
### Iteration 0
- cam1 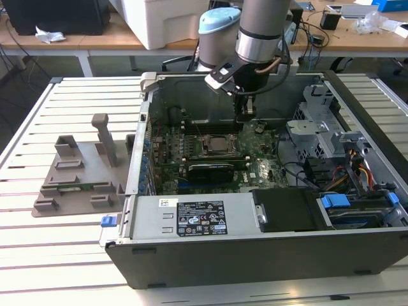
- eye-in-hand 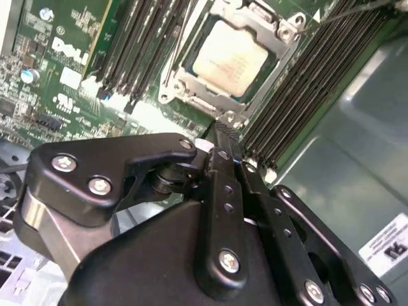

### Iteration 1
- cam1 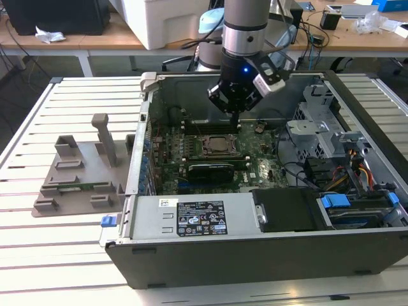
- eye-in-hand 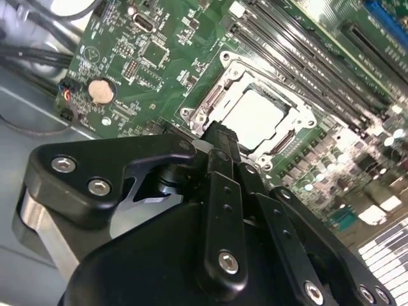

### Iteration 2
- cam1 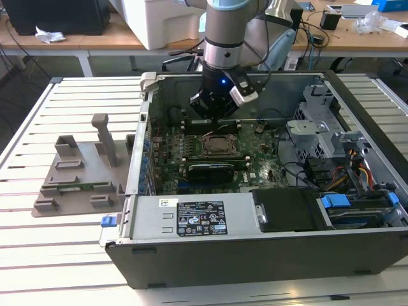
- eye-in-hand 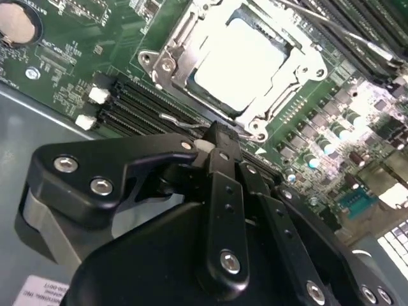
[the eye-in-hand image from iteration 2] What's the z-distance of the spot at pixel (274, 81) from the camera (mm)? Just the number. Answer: 157
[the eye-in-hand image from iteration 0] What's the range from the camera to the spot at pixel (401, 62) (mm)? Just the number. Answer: 168
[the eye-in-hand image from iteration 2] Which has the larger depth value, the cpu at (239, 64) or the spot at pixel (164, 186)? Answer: cpu at (239, 64)
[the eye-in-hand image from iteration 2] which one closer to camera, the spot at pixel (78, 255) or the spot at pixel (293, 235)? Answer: spot at pixel (78, 255)
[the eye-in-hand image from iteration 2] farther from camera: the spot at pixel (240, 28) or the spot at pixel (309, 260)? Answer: spot at pixel (240, 28)
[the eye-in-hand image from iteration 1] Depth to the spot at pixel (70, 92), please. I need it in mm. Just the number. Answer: 196
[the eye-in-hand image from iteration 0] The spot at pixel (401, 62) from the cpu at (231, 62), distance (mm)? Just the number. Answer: 114
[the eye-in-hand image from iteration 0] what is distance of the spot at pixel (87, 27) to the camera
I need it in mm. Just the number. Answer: 172
